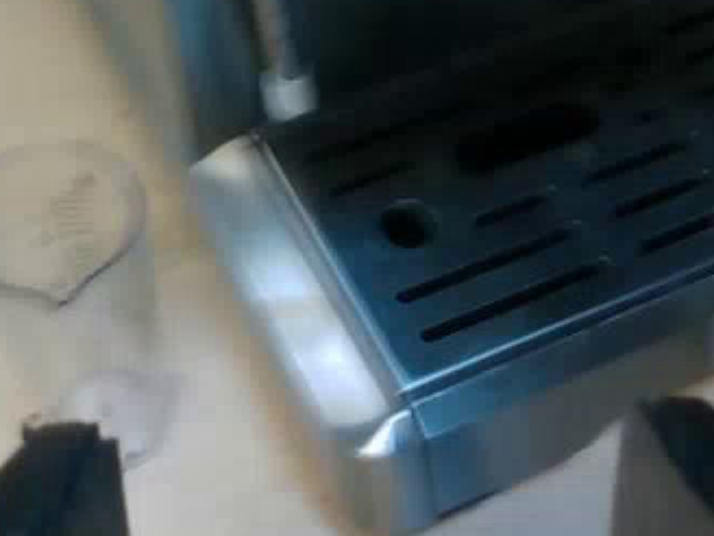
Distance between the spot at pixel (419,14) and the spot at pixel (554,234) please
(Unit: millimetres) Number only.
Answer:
88
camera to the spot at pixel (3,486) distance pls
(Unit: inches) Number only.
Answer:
4
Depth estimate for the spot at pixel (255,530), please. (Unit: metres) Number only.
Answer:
0.42
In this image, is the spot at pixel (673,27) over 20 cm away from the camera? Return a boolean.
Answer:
true
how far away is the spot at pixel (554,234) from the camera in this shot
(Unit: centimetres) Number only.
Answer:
42
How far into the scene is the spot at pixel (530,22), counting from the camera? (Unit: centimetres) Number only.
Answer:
47
